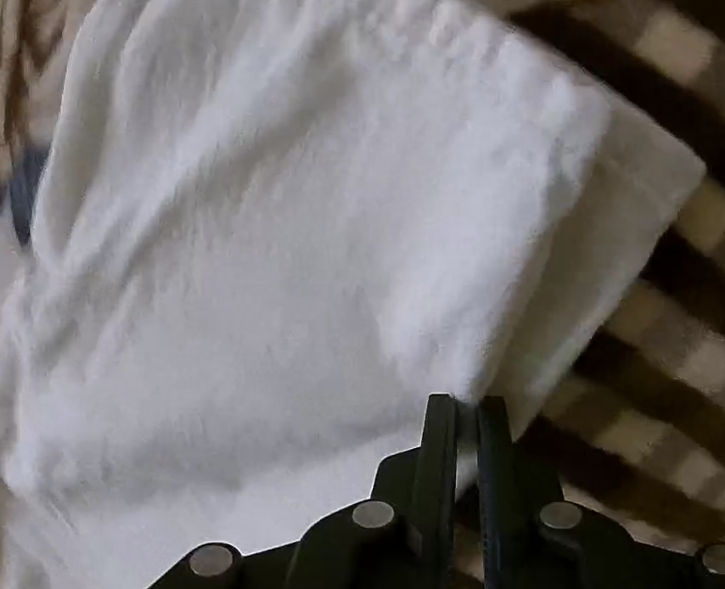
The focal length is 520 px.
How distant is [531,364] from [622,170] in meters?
0.04

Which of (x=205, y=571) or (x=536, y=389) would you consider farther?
(x=536, y=389)

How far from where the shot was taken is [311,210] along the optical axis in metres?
0.11

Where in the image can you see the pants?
[266, 210]

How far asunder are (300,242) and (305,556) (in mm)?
65

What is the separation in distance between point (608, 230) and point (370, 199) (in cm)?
4.7

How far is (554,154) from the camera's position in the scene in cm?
8.5

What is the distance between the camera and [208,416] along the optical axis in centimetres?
12.9

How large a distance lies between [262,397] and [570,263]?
75mm

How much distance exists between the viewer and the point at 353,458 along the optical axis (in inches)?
4.64

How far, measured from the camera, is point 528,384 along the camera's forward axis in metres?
0.10

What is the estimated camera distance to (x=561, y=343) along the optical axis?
9.9 cm

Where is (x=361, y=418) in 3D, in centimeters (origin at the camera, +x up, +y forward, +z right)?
(-2.7, 11.5, -0.1)

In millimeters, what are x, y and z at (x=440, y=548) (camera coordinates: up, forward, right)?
(-38, 72, 10)

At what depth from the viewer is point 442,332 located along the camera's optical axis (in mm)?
102

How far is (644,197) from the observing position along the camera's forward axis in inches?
3.36
